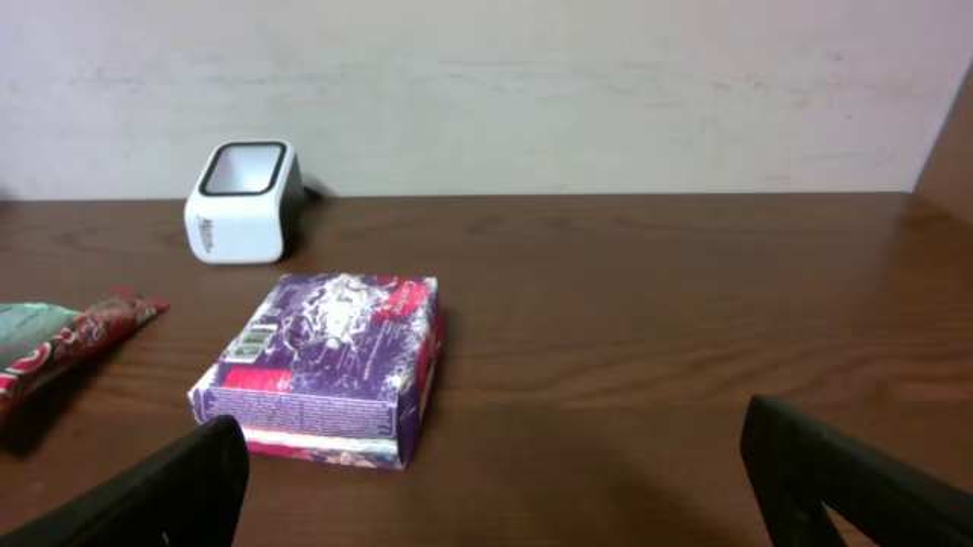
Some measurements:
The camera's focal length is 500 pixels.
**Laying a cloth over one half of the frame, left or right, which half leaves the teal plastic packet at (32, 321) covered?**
Left

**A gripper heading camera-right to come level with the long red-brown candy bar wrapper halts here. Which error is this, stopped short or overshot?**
Overshot

